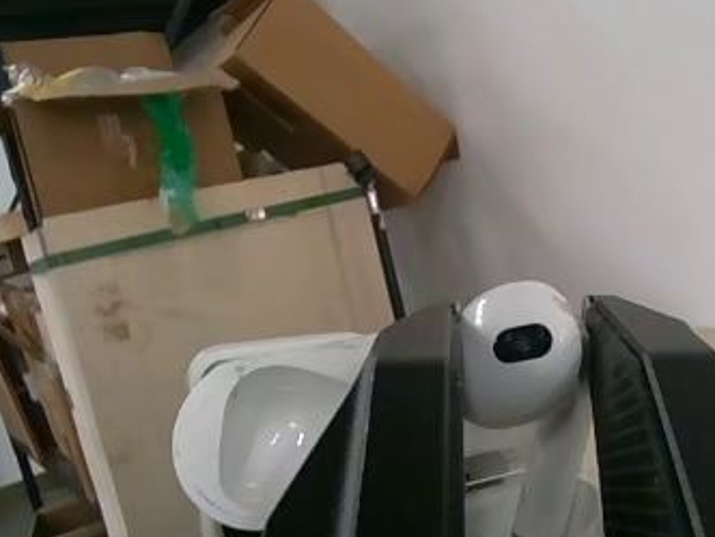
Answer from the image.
the surface at <95, 475> camera distance ... 106.7 centimetres
distance from camera to the surface at <664, 453> ... 6.4 centimetres
the surface at <164, 106> depth ... 105.2 centimetres
greater camera distance (the surface at <554, 393>, the surface at <345, 182>) ... the surface at <345, 182>
